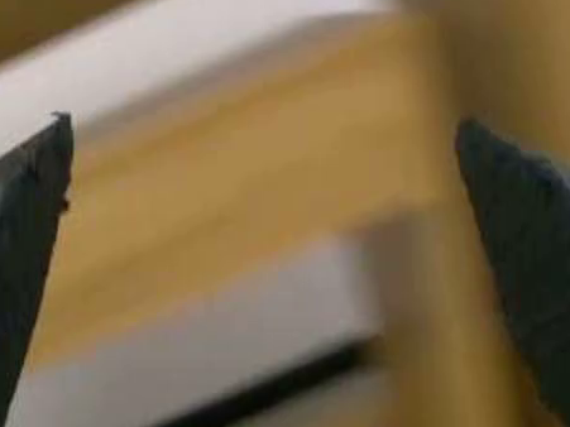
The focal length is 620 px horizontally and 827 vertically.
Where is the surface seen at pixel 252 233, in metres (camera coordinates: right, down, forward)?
(-0.021, 0.008, 0.367)

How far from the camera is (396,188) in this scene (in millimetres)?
375

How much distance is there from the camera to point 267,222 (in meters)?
0.367

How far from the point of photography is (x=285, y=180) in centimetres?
36.5

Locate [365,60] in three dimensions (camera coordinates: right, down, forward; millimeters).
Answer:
(46, -68, 363)

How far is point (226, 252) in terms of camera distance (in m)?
0.366

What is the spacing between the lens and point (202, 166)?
1.174 ft

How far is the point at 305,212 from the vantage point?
370mm

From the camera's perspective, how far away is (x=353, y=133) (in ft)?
1.204

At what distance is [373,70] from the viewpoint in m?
0.364

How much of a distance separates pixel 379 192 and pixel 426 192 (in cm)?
2.9

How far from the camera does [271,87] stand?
357 mm

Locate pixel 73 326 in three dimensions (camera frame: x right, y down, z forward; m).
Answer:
(-0.126, 0.051, 0.358)
